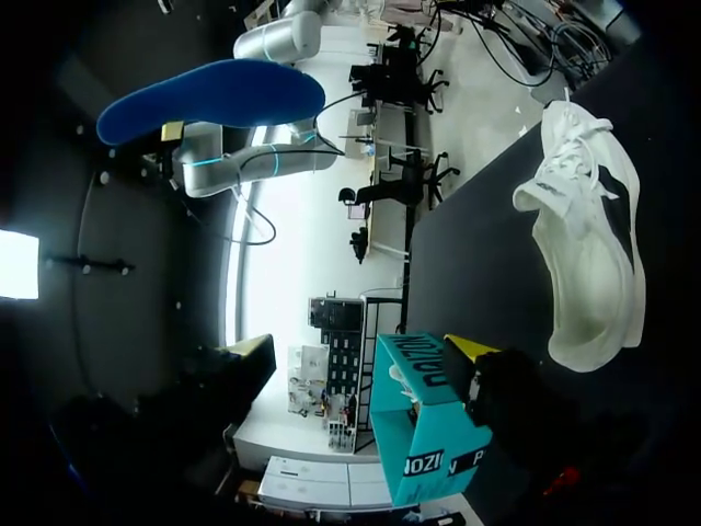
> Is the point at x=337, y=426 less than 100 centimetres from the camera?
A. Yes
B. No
B
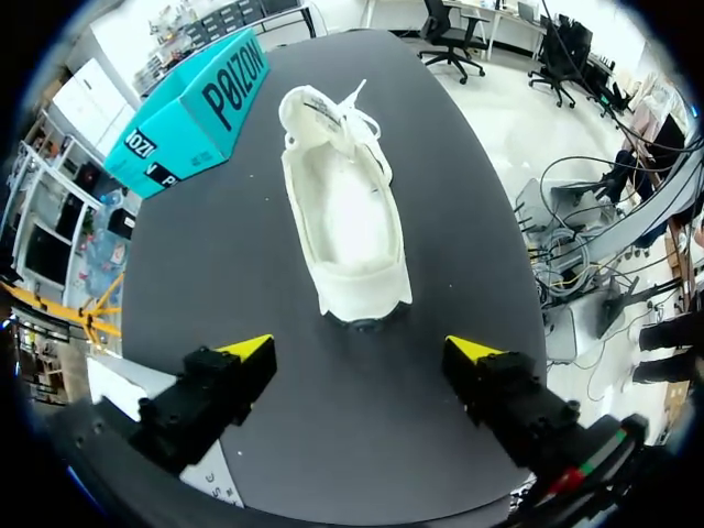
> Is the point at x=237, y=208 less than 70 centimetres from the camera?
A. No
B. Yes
B
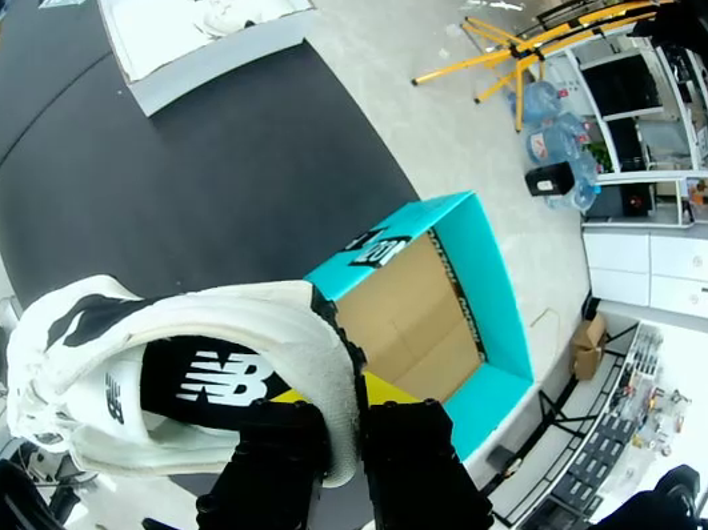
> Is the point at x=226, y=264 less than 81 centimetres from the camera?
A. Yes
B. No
A
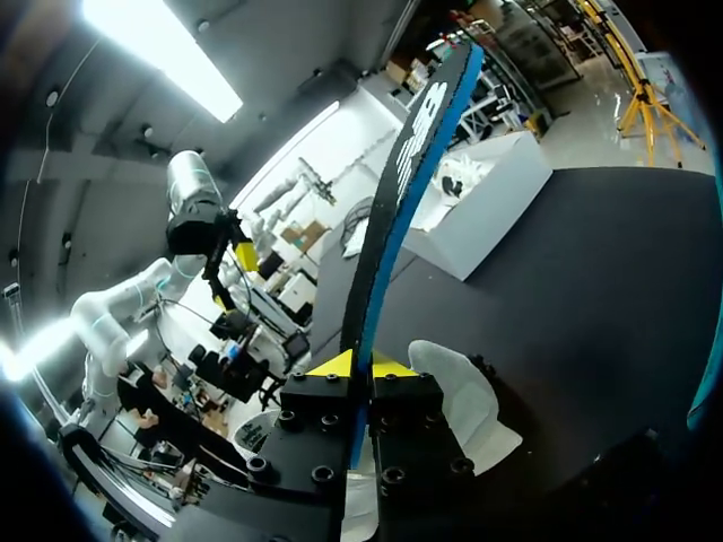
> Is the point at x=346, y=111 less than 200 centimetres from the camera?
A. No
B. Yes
A
